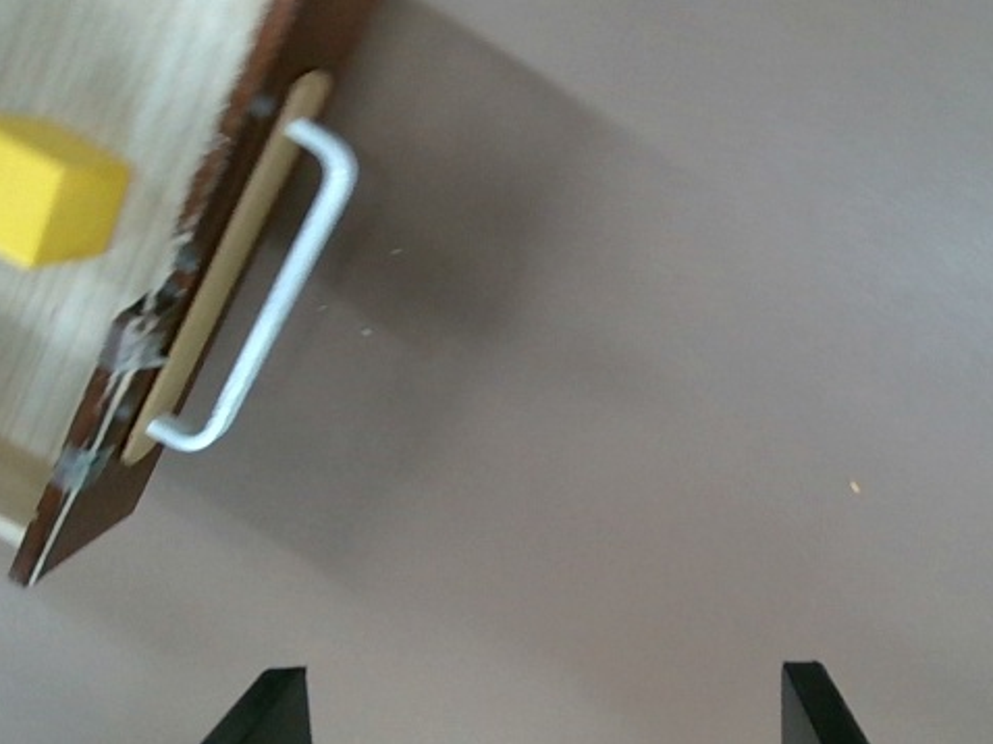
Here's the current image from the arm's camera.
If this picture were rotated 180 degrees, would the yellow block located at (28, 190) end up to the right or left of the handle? Right.
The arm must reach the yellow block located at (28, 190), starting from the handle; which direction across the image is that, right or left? Left.
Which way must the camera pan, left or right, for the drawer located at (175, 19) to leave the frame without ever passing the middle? Right.
